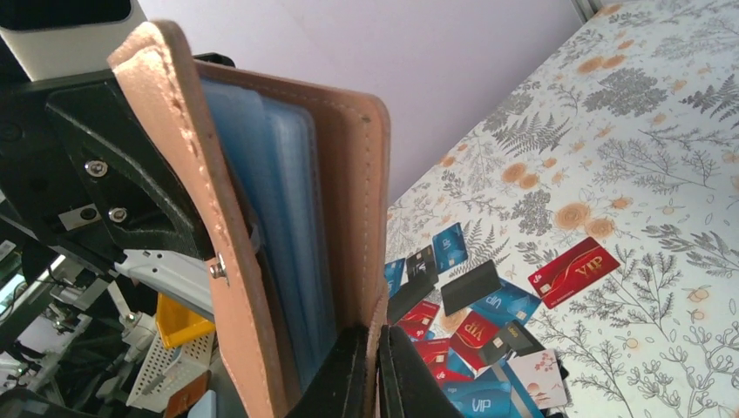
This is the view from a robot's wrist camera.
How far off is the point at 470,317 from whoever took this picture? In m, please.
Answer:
0.470
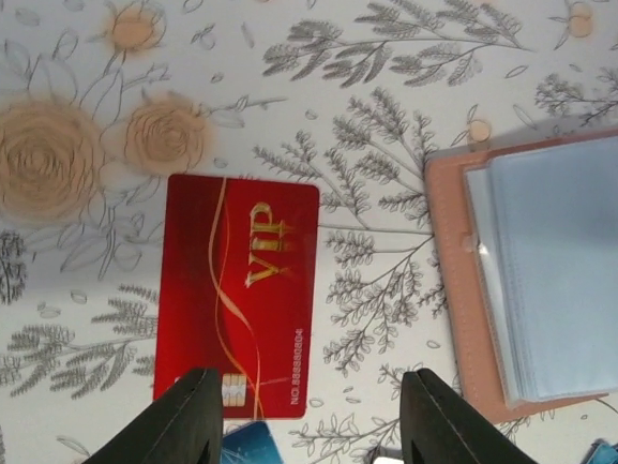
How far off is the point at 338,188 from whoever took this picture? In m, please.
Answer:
0.172
